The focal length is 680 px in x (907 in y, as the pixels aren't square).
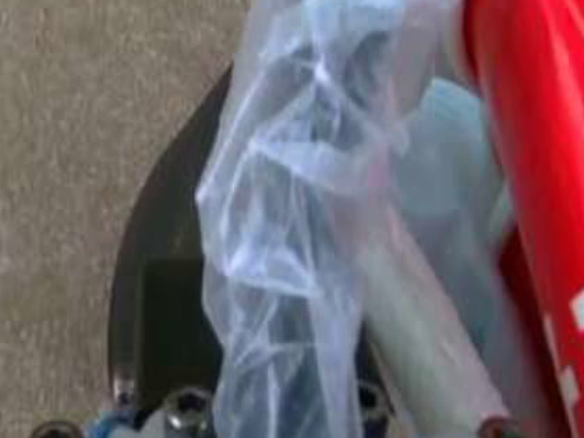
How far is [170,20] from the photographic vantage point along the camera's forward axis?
44.3 centimetres

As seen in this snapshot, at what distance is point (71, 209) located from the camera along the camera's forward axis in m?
0.395

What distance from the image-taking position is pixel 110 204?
1.326 ft

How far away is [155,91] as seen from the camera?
42.9 centimetres

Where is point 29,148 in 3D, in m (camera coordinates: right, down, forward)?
(-0.157, -0.032, 0.392)

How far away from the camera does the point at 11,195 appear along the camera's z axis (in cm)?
38.3

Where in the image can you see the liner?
(300, 158)

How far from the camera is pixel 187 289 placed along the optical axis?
4.97 inches

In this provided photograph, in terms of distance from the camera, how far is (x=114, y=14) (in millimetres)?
428

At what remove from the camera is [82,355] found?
0.382 m

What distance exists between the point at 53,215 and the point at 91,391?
82 millimetres

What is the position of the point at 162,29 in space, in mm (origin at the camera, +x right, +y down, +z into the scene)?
(-85, -92, 439)

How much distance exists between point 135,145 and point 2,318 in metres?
0.114
